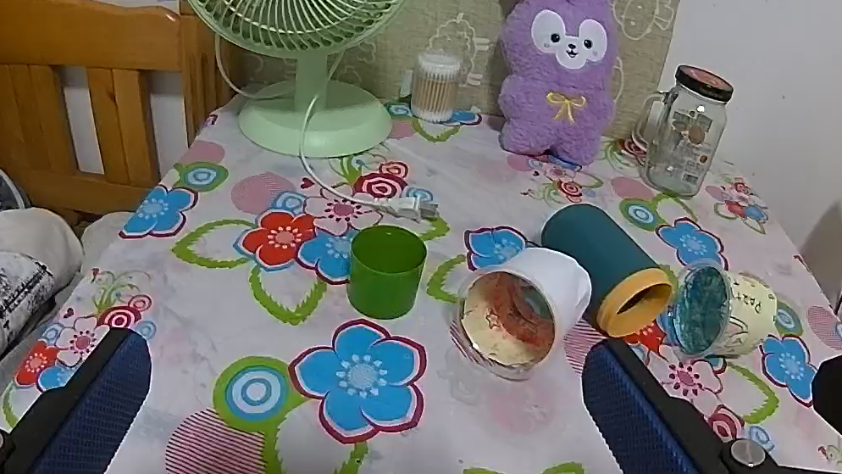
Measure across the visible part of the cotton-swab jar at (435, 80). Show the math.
True size ≈ 8.7 cm
Edges: (428, 121), (441, 50)
Apparent size = √((441 − 428)² + (121 − 50)²) = 72 px
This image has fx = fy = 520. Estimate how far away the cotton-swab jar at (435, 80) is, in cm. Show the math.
Depth = focal length × true size / apparent size = 520 × 8.7 / 72 = 62.8 cm
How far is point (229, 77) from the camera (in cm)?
63.5
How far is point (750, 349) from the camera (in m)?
0.301
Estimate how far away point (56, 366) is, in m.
0.279
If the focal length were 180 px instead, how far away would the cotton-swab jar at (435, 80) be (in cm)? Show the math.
Depth = focal length × true size / apparent size = 180 × 8.7 / 72 = 21.7 cm
